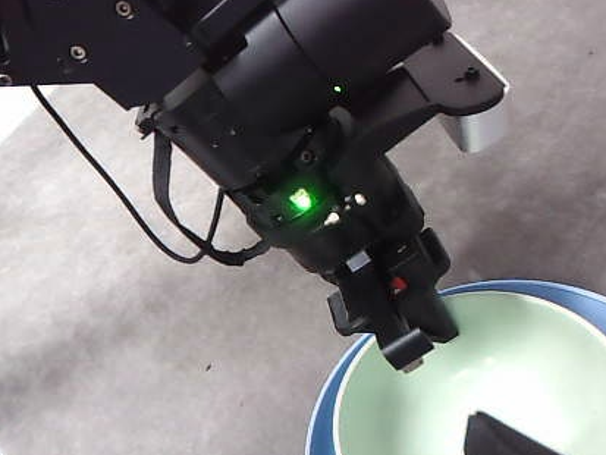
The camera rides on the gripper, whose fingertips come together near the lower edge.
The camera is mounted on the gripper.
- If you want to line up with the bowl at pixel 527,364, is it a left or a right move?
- Pretty sure it's right.
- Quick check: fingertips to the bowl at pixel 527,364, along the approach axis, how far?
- Roughly 21 cm ahead of the tips.
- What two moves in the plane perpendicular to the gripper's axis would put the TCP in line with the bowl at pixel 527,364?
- Move the gripper 16 cm to the right and 10 cm down.
